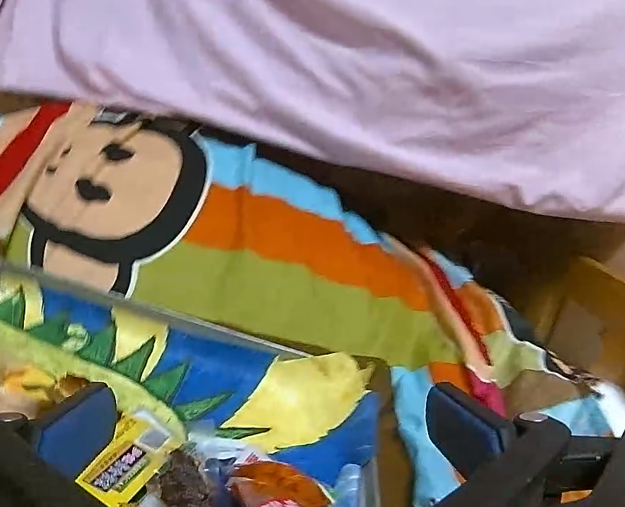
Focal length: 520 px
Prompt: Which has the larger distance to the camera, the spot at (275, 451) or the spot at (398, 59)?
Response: the spot at (398, 59)

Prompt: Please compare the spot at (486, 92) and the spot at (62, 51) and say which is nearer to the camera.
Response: the spot at (486, 92)

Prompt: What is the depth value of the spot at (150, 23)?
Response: about 68.6 cm

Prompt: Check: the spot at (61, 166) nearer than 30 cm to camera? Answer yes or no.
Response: no

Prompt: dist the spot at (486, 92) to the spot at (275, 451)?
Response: about 44.9 cm

